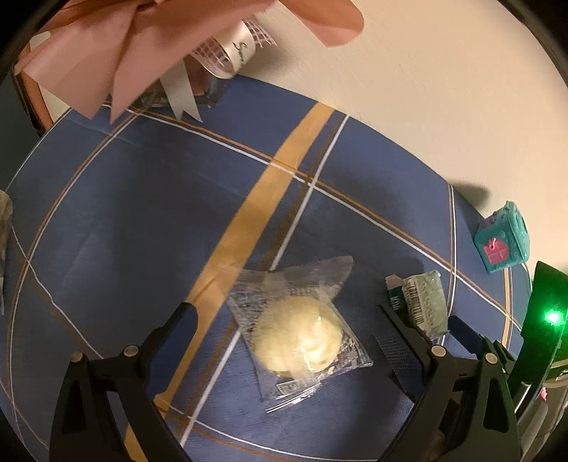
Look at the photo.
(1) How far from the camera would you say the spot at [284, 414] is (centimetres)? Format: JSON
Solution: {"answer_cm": 12.5}
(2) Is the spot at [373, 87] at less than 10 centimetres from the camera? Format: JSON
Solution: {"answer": false}
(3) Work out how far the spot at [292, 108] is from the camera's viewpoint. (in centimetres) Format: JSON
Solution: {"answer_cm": 23.6}
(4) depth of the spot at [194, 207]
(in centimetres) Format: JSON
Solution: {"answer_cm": 16.6}
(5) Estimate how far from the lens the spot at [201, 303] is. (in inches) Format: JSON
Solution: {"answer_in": 5.6}
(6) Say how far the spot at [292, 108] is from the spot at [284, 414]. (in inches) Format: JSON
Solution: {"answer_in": 12.4}
